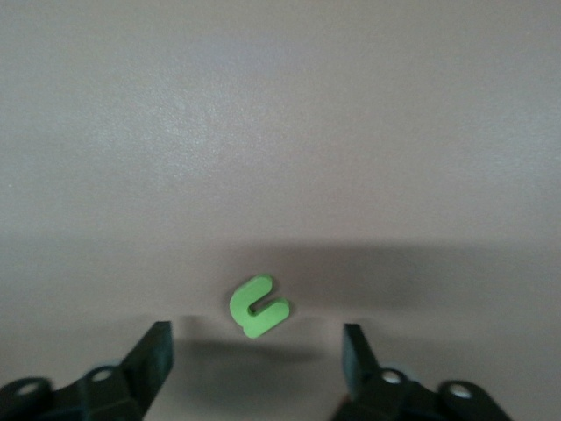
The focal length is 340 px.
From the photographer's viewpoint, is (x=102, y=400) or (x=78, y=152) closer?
(x=102, y=400)

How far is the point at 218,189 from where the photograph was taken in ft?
0.553

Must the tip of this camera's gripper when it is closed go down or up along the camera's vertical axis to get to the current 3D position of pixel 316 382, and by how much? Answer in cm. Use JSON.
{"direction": "down", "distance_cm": 2.6}

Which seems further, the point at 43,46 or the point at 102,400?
the point at 43,46

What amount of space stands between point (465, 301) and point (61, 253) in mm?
204

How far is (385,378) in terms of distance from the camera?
4.21 inches

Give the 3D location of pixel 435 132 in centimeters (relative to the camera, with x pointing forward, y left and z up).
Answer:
(16.6, -7.5, 3.9)

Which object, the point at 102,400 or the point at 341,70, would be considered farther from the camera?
the point at 341,70

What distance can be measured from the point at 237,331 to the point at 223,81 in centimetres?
12.5

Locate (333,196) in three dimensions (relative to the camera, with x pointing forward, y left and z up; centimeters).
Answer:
(16.7, -2.5, 0.8)

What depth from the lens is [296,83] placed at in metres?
0.167

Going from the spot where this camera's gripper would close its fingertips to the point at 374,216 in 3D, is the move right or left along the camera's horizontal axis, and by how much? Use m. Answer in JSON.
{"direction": "right", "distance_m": 0.056}

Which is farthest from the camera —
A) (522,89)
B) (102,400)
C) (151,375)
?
(522,89)

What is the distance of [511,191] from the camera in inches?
6.52

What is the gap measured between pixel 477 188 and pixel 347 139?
0.068 m

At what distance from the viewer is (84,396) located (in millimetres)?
100

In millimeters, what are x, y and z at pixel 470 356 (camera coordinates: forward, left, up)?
(168, -94, -72)

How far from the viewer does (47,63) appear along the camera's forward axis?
0.552 feet

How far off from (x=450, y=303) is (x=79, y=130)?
20.4cm

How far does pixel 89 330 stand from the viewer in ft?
0.562

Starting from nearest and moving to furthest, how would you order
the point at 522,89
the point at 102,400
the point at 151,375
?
the point at 102,400, the point at 151,375, the point at 522,89

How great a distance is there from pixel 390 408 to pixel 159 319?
0.120 m

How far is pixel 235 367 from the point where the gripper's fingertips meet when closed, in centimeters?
2.4

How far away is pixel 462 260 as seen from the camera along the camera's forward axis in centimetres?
16.7

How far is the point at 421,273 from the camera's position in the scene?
167 millimetres

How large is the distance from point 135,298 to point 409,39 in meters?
0.187

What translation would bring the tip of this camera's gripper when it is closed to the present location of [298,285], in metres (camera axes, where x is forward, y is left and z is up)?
(0.005, -0.019, 0.023)
